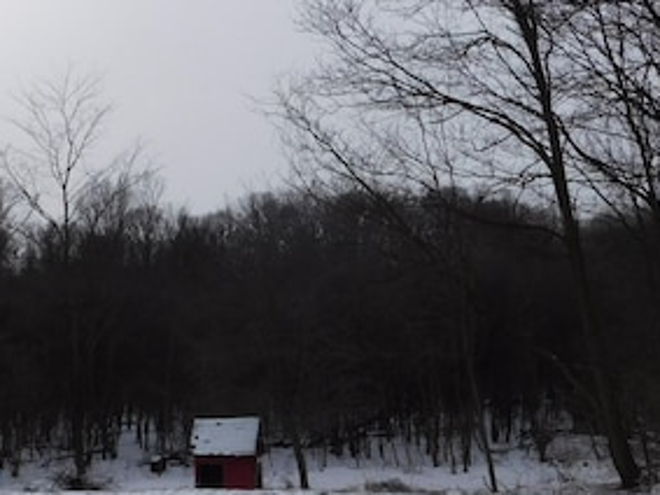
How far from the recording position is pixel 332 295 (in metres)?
47.0

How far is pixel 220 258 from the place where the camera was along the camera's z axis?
57.8 meters

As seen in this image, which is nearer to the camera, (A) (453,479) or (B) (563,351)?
(A) (453,479)

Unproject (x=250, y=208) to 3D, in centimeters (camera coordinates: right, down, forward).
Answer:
(-533, -258, 6380)

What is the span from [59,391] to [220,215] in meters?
29.6

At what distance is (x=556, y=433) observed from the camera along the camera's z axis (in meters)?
48.1

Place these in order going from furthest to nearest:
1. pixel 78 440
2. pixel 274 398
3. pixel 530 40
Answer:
pixel 274 398 > pixel 78 440 > pixel 530 40

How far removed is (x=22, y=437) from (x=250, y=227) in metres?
20.4

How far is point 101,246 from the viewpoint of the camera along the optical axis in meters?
42.8

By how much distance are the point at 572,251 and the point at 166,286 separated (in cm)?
4143

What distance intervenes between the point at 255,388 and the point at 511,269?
730 inches

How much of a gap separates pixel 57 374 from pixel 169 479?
10004 millimetres

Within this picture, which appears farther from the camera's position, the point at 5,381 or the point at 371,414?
the point at 371,414

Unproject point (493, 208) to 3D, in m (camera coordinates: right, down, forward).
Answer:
(2.88, -0.69, 17.38)

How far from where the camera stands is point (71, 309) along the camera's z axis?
1519 inches

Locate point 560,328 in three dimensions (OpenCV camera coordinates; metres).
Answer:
(12.55, 4.38, 53.92)

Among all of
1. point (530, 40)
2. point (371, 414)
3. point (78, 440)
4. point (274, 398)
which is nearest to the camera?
point (530, 40)

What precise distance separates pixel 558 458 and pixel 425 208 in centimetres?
2340

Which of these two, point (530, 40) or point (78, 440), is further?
point (78, 440)

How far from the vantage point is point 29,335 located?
152 feet

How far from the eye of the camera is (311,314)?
4322cm

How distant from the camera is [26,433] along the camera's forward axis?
156 feet

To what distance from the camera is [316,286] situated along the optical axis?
46336mm
